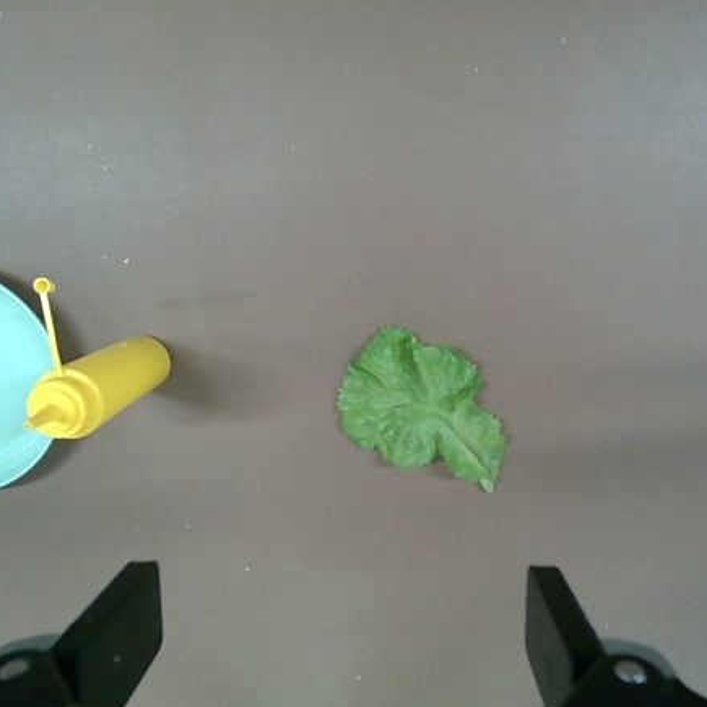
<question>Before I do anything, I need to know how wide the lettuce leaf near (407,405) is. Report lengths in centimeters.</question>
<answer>That'd be about 14.2 cm.</answer>
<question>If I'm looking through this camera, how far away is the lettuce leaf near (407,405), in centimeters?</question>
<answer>Maybe 53.8 cm.</answer>
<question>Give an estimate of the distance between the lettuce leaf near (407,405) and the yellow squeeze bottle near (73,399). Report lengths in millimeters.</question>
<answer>The distance is about 258 mm.</answer>
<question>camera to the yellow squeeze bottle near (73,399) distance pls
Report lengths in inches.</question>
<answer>15.5 in or so.</answer>
